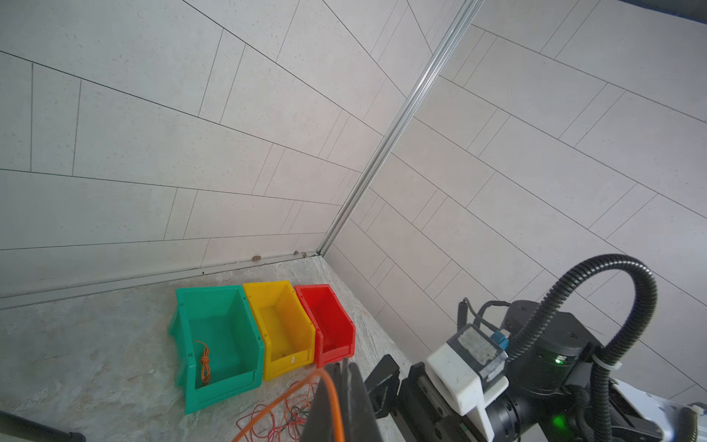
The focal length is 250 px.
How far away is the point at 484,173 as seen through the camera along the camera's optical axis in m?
0.668

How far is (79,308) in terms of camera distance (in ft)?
1.296

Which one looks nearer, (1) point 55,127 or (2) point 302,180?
(1) point 55,127

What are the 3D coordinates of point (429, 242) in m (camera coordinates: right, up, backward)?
(0.261, -0.030, -0.754)

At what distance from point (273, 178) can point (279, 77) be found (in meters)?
0.209

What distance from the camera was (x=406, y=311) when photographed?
804mm

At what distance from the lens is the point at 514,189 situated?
0.632m

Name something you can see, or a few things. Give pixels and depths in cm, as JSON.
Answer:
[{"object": "orange coil", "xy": [204, 364], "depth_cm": 42.6}]

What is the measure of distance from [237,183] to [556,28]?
80.2cm

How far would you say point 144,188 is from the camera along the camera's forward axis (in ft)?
1.375

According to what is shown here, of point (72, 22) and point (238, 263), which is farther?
point (238, 263)

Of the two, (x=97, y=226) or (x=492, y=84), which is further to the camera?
(x=492, y=84)

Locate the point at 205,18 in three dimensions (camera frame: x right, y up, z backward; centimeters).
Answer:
(-18.7, 27.2, -33.5)

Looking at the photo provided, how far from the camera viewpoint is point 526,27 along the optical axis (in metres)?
0.602

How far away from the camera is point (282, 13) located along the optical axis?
39.2 cm

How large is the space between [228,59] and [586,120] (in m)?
0.745

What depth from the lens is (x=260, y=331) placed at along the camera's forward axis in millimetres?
459

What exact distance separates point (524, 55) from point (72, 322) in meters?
1.041
